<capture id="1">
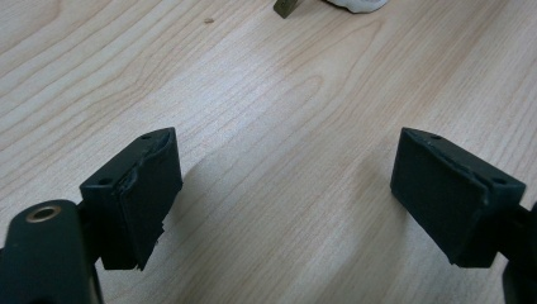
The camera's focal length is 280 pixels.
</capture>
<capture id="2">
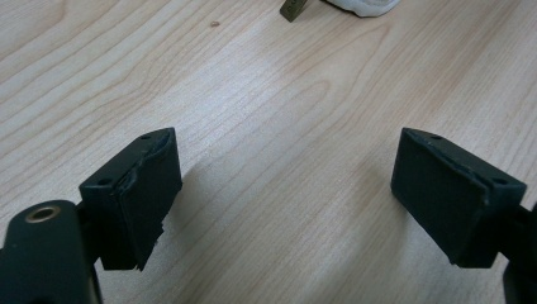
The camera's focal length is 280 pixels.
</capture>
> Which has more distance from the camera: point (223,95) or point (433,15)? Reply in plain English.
My answer is point (433,15).
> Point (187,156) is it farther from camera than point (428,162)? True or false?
true
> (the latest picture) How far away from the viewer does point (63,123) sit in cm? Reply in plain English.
Its depth is about 11.3 centimetres.
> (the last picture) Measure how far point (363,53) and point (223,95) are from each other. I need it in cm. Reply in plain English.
roughly 7.0 centimetres
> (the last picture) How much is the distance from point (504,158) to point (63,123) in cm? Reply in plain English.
Straight line: 18.0 centimetres.
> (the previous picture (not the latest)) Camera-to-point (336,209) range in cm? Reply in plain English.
Estimated at 10.0 centimetres.
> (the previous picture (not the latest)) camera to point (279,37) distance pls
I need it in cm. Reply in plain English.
The camera is 13.4 centimetres from point (279,37).
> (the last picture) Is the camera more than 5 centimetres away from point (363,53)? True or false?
true
